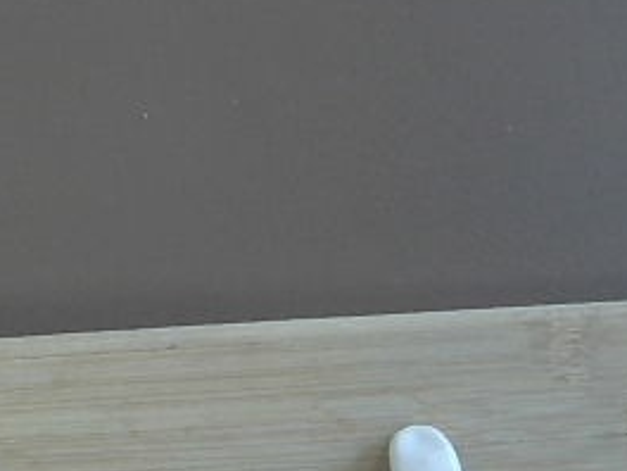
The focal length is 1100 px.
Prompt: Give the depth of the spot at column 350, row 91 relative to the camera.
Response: Depth: 31.5 centimeters.

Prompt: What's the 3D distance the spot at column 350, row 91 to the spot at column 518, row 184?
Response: Around 5.4 centimeters, point to point.

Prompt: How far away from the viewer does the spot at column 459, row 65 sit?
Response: 32.1 centimeters from the camera.

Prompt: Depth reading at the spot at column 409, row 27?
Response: Close to 31.9 centimeters.

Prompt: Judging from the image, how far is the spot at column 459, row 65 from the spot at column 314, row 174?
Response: It comes to 5.2 centimeters.

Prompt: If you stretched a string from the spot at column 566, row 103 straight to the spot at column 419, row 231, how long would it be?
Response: Estimated: 5.6 centimeters.

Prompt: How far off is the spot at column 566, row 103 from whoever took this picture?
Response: Depth: 32.5 centimeters.

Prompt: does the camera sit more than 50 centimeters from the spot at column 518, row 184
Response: No.

